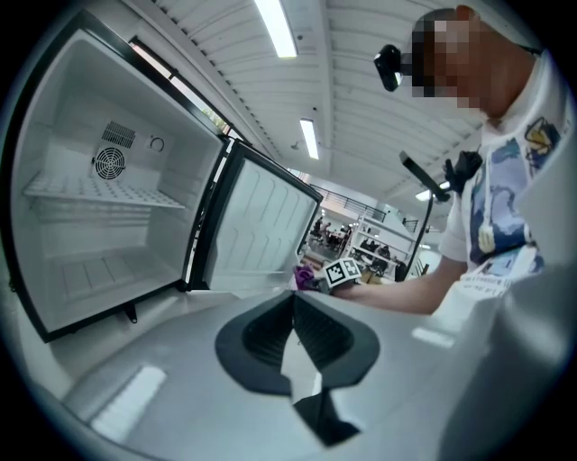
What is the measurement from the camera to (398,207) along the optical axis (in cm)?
326.4

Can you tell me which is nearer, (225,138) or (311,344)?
(311,344)

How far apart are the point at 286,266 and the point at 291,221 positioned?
7.36 inches

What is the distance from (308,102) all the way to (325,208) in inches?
123.30

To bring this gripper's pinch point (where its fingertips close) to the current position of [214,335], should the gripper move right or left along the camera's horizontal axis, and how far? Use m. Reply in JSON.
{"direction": "left", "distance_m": 0.044}

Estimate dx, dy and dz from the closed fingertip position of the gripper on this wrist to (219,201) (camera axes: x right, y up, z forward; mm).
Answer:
(-178, 114, 194)

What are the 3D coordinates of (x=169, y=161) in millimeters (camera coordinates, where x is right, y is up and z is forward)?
(-367, 197, 308)

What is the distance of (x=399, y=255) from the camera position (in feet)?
9.879

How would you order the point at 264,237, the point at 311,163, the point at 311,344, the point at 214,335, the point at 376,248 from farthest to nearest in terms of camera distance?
the point at 311,163 > the point at 376,248 > the point at 264,237 > the point at 311,344 > the point at 214,335

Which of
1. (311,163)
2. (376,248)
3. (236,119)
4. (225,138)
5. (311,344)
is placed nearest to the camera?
(311,344)

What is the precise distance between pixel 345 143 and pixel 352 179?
1.574m

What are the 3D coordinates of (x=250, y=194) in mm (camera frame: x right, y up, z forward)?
(-107, 85, 353)

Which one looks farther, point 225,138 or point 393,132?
point 393,132

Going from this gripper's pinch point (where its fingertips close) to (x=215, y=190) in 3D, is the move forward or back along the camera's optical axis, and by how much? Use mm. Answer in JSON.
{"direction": "forward", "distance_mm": 188}

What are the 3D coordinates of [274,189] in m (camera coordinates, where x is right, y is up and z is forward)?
(-0.047, 0.110, 0.395)

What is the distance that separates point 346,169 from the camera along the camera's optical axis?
10.707 feet

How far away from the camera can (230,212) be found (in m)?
0.329

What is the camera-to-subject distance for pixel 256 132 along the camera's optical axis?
9.337 feet

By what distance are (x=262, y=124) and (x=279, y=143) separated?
30.00 inches

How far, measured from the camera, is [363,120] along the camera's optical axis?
155.4 centimetres

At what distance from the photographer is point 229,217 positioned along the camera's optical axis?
332 mm

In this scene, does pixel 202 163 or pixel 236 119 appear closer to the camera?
pixel 202 163

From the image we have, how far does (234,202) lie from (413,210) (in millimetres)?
4560

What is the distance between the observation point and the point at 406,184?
238.7 cm

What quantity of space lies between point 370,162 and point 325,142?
1.039 meters

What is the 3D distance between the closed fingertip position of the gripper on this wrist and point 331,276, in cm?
31.4

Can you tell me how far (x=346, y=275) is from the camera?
35.6 centimetres
